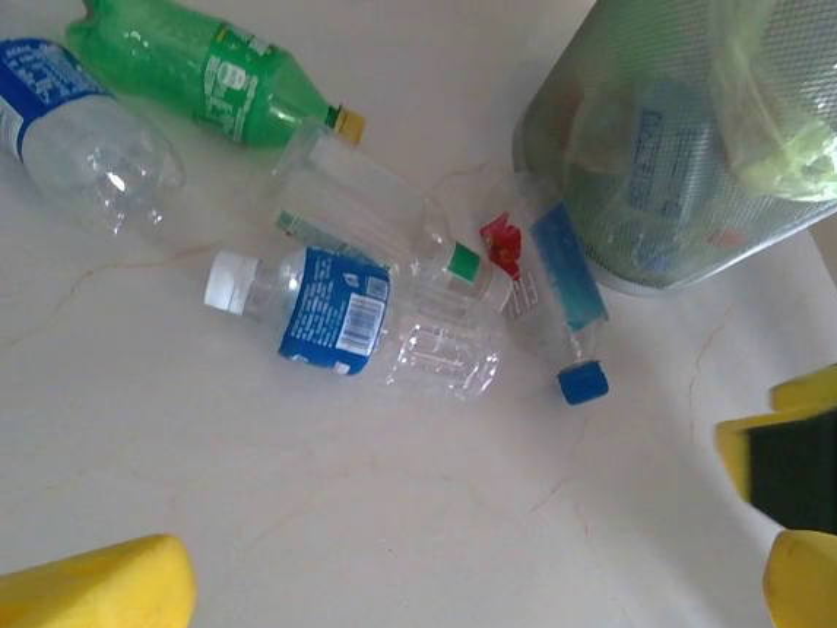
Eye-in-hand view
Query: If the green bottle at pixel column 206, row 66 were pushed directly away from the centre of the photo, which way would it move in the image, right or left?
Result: left
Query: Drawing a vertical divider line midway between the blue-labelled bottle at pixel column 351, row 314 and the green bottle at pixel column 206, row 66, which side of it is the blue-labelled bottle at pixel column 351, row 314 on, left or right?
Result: right
